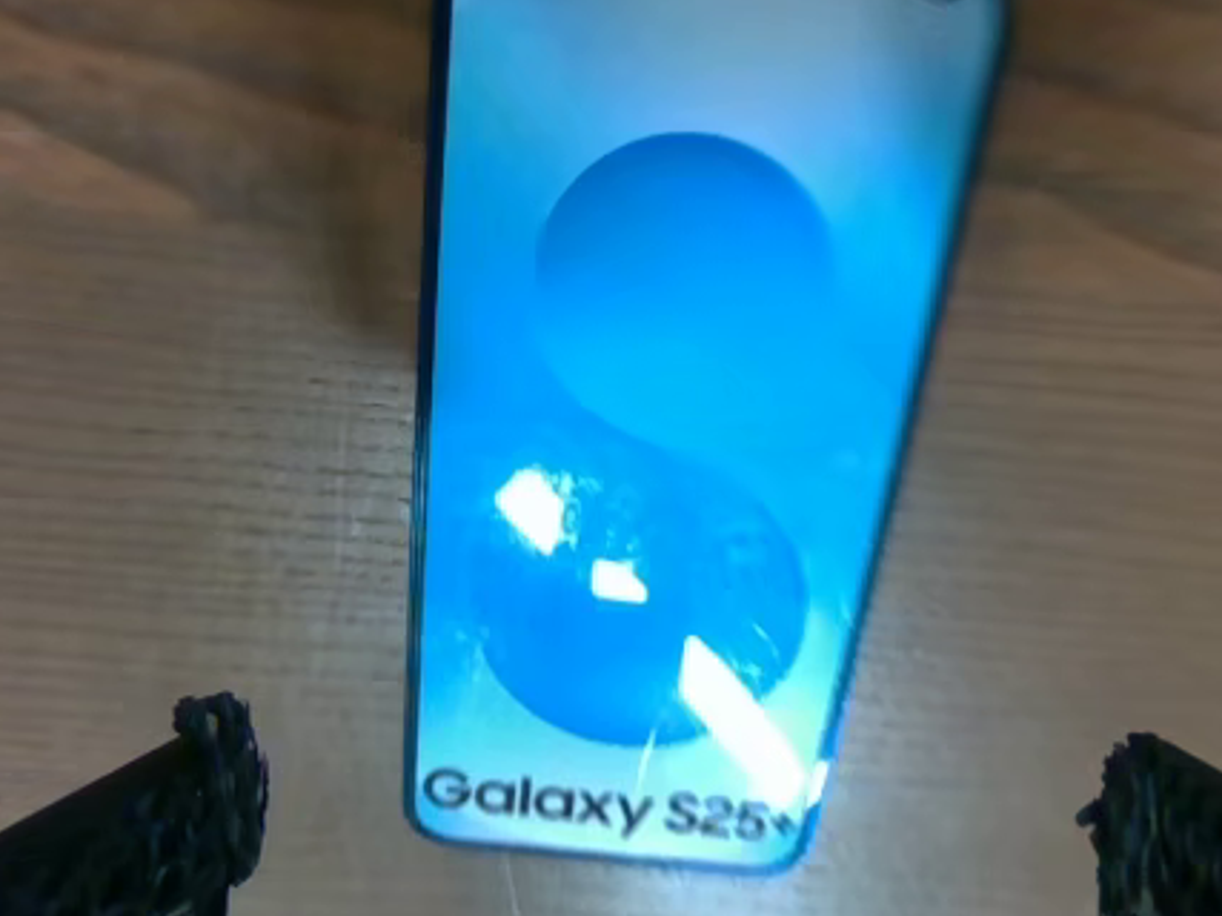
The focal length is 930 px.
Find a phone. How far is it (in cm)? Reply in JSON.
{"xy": [714, 107], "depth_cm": 12.3}
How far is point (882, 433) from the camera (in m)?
0.142
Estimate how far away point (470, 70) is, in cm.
12.1
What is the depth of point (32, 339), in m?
0.142
